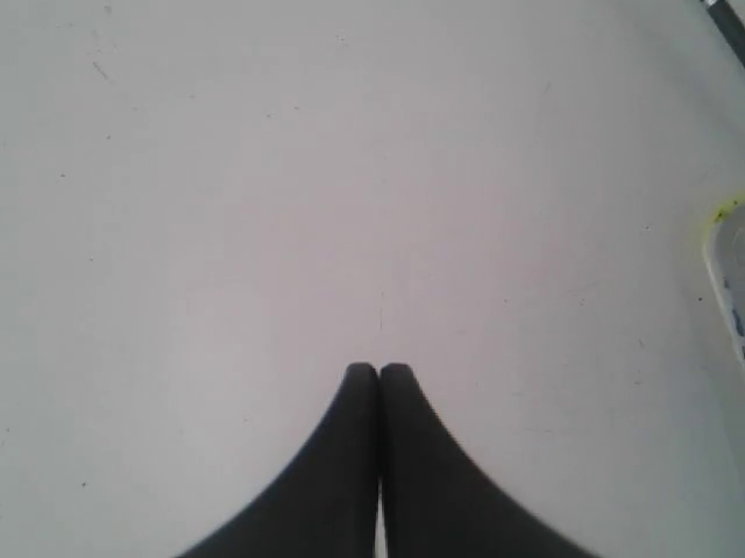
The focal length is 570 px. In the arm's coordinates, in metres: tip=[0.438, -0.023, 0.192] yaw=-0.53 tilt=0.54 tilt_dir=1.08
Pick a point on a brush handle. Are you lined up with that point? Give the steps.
Brush handle: at (736, 29)
Where the gripper would land: (381, 376)
Offset right in the image ≈ 0.179 m
Offset up in the image ≈ 0.175 m
Image right, in the arm's axes = (cos(yaw), sin(yaw)) = (cos(-0.53), sin(-0.53)) = (0.863, -0.506)
Image up, in the arm's axes = (-sin(yaw), cos(yaw)) = (0.506, 0.863)
Move = offset right × image right + offset up × image up = 0.179 × (0.863, -0.506) + 0.175 × (0.506, 0.863) = (0.243, 0.060) m
Goal = tip + move = (0.438, -0.023) + (0.243, 0.060) = (0.681, 0.037) m
Distance to move = √(0.243² + 0.060²) = 0.250 m
Lined up (within 0.02 m)? 0.250 ≥ 0.02, so no
